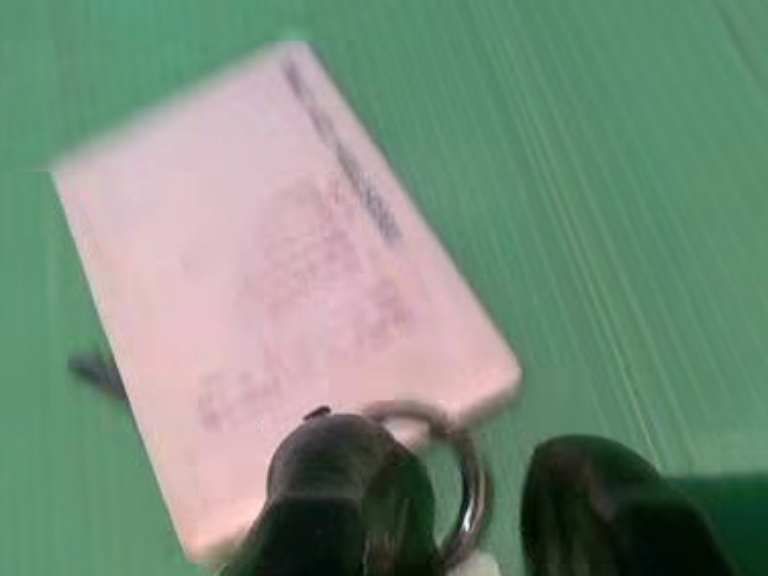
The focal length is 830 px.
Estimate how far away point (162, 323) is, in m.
0.131
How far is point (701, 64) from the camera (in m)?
0.137
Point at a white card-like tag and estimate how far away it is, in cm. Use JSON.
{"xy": [274, 282], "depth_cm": 12.7}
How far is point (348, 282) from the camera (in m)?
0.123
